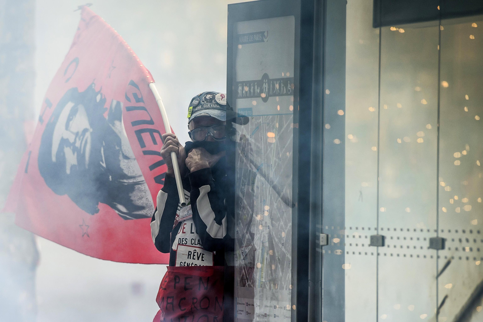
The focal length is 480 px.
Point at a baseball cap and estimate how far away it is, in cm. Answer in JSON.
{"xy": [214, 108], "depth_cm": 211.5}
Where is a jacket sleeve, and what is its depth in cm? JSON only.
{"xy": [208, 209], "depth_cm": 196.5}
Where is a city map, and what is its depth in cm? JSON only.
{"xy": [263, 169], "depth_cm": 183.0}
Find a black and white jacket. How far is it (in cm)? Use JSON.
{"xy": [196, 228], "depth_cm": 200.0}
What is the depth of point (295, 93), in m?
1.80
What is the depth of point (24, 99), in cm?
297.3
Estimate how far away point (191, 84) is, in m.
2.44
